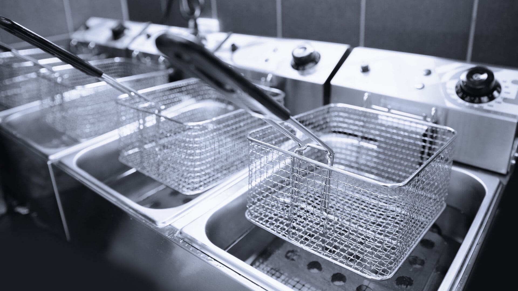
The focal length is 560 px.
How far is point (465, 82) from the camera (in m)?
0.830
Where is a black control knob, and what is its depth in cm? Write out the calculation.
Location: (478, 85)
Opposite edges: (456, 85), (501, 86)
Apparent size = sqrt((501 - 456)^2 + (86 - 85)^2) = 45 px
Actual size ≈ 6.7 cm
Depth = focal length * actual size / apparent size = 560 * 6.7 / 45 = 83.4 cm
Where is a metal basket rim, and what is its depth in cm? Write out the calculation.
Location: (354, 174)
Opposite edges: (248, 138), (445, 148)
Apparent size = sqrt((445 - 248)^2 + (148 - 138)^2) = 197 px
Actual size ≈ 22.4 cm
Depth = focal length * actual size / apparent size = 560 * 22.4 / 197 = 63.7 cm
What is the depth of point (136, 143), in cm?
90.0
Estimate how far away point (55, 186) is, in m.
0.973
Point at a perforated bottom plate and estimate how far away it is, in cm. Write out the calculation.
Location: (343, 279)
Opposite edges: (253, 266), (446, 268)
Apparent size = sqrt((446 - 253)^2 + (268 - 266)^2) = 193 px
Actual size ≈ 26.6 cm
Depth = focal length * actual size / apparent size = 560 * 26.6 / 193 = 77.2 cm
